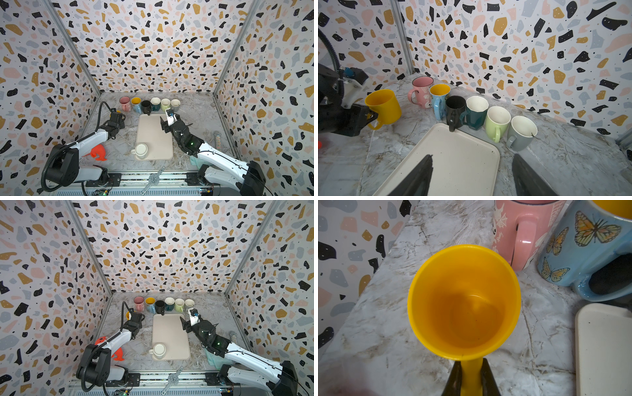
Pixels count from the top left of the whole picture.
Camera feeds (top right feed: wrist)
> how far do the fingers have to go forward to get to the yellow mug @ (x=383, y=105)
24.5 centimeters or so.
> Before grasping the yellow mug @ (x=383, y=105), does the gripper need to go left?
Yep.
